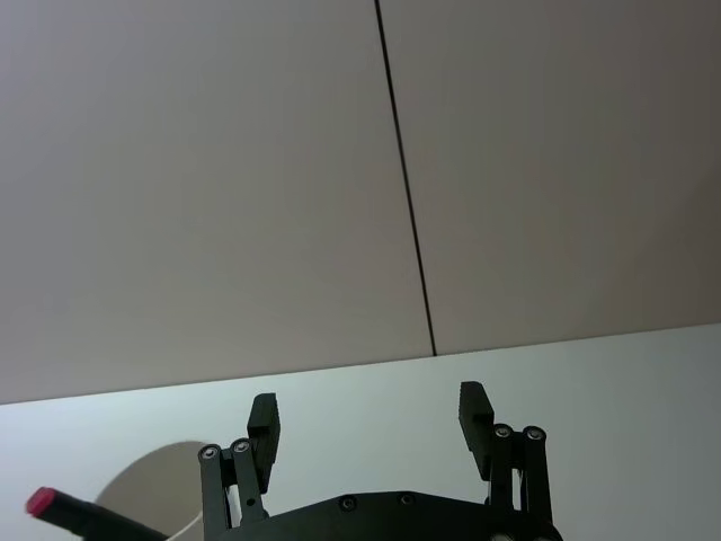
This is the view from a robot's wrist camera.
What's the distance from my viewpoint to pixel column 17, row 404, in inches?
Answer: 24.6in
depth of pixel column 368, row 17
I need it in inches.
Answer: 15.6in
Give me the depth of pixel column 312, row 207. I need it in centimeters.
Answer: 47.8cm
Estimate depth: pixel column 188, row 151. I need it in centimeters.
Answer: 46.4cm
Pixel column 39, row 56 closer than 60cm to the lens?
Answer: yes
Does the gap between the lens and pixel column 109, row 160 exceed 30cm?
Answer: yes
